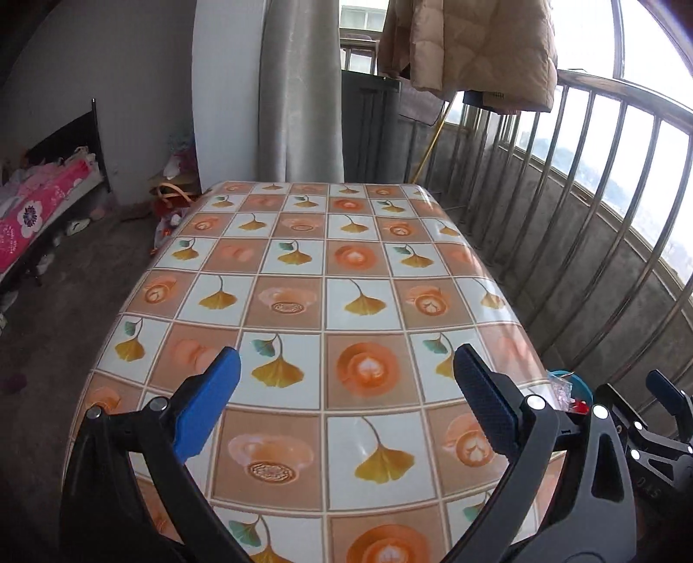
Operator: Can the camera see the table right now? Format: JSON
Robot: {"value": true}
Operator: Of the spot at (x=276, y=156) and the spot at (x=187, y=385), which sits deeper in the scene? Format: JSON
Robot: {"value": "spot at (x=276, y=156)"}
